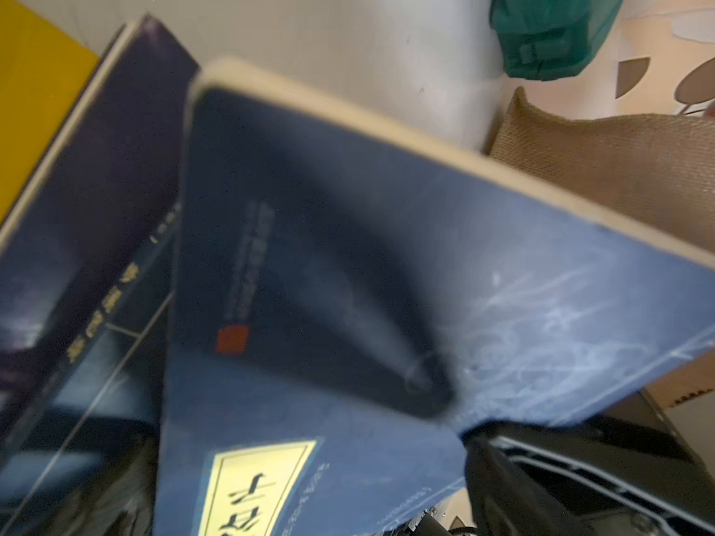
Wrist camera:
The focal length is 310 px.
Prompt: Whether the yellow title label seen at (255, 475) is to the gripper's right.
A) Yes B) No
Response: B)

